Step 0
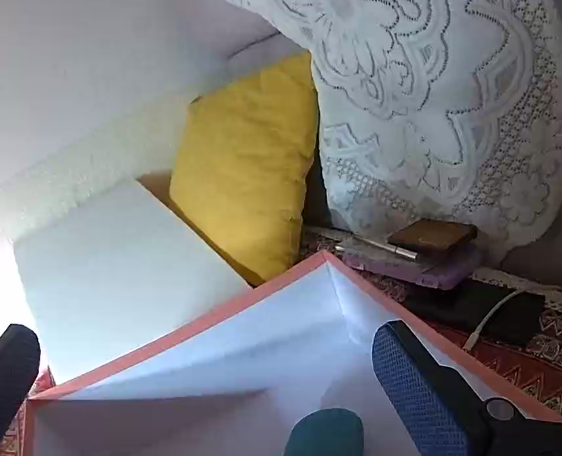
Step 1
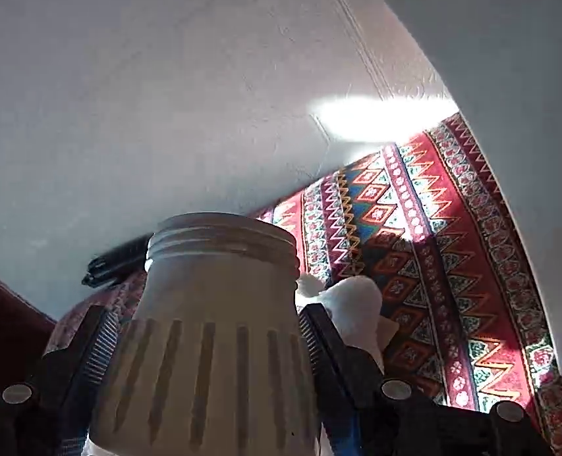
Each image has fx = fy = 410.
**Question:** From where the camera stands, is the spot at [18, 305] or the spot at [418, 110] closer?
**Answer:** Closer: the spot at [418, 110]

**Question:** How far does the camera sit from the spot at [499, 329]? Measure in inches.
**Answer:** Maybe 13.5 inches.

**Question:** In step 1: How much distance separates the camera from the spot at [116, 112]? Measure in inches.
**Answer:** That's 24.0 inches.

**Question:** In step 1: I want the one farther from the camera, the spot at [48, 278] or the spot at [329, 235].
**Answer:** Looks like the spot at [48, 278].

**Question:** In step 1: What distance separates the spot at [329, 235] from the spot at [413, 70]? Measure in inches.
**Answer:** ~12.0 inches

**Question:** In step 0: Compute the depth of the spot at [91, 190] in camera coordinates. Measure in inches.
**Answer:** 31.8 inches or so.

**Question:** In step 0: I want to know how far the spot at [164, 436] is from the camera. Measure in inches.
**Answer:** It's roughly 15.7 inches from the lens.

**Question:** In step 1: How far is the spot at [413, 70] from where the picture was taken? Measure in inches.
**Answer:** Depth: 23.4 inches.

